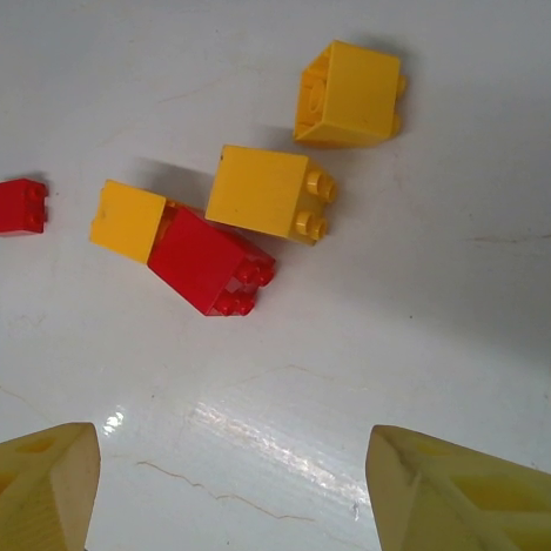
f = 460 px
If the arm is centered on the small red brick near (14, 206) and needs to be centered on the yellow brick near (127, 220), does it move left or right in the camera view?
right
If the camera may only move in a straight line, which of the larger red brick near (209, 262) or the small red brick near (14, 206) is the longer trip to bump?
the small red brick
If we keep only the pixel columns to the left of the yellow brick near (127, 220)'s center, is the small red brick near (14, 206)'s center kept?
yes
